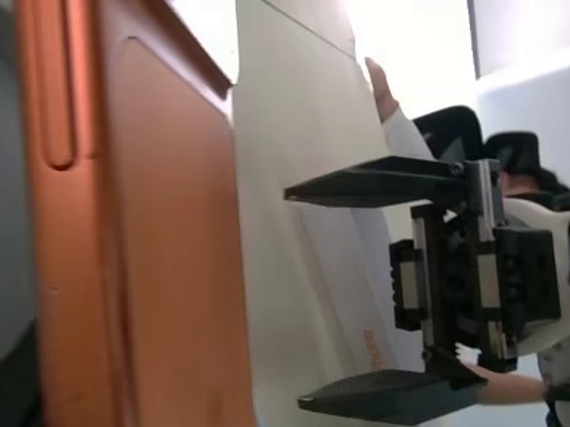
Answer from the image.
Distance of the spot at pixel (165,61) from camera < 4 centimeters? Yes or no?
no
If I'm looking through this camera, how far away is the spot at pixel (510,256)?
19.9 centimeters
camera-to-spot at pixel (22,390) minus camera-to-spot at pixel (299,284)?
-21.4 centimeters
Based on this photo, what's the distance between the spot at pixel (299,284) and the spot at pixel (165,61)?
20.4 centimeters
